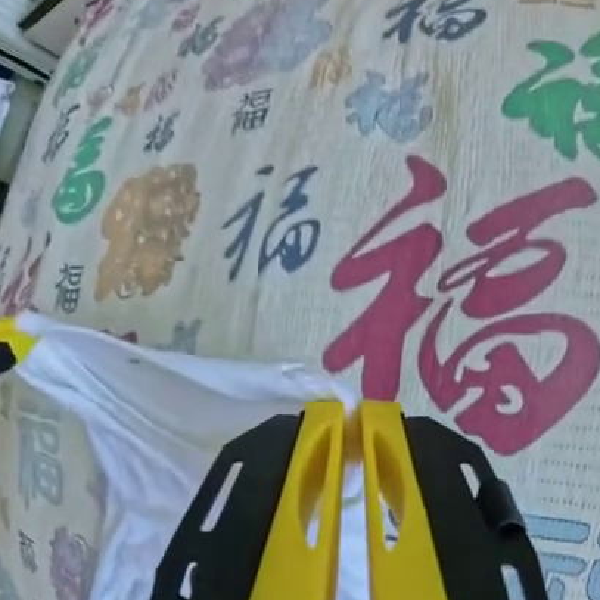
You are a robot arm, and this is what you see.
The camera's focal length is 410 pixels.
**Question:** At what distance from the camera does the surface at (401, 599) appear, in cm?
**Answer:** roughly 5.4 cm

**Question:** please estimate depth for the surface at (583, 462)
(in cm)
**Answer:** roughly 21.1 cm

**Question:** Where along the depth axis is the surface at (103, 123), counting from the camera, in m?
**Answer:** roughly 0.584 m

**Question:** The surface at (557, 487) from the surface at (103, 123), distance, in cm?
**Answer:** roughly 70.8 cm

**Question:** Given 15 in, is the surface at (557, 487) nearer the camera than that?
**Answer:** yes

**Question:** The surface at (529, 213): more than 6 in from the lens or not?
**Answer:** yes

